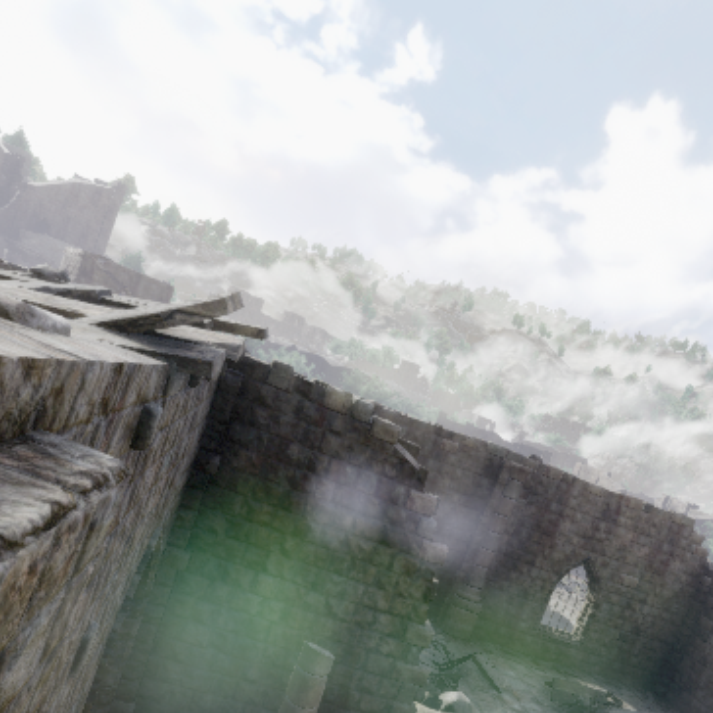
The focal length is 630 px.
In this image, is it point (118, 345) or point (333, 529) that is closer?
point (118, 345)

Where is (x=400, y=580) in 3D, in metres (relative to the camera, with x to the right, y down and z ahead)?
(0.88, 4.45, 11.72)

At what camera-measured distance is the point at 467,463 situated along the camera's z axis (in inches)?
856

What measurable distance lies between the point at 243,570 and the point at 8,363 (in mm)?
10267

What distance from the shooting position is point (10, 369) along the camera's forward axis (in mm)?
2108

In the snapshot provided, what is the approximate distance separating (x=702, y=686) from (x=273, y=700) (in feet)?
58.8

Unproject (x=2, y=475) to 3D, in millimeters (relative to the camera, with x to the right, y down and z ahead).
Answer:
(-1020, 365, 1894)

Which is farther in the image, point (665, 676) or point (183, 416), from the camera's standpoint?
point (665, 676)

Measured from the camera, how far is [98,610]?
21.4 feet

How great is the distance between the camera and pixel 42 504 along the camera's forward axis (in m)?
1.78

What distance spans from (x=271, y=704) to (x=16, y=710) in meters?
10.8

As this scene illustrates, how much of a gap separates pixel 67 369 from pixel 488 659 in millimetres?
20721

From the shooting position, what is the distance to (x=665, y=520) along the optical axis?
885 inches

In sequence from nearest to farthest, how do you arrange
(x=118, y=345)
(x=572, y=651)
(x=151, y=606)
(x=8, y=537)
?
(x=8, y=537)
(x=118, y=345)
(x=151, y=606)
(x=572, y=651)

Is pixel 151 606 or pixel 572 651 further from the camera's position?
pixel 572 651

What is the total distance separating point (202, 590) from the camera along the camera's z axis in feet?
37.3

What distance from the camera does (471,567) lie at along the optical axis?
2134 cm

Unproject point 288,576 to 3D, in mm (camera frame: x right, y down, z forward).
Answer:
(-1247, 4238, 11529)

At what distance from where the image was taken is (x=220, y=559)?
450 inches

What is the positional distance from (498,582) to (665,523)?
6935 millimetres

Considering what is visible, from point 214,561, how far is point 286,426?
283 cm

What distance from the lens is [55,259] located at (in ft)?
254

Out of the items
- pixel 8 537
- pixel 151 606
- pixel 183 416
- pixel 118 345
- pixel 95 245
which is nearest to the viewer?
pixel 8 537
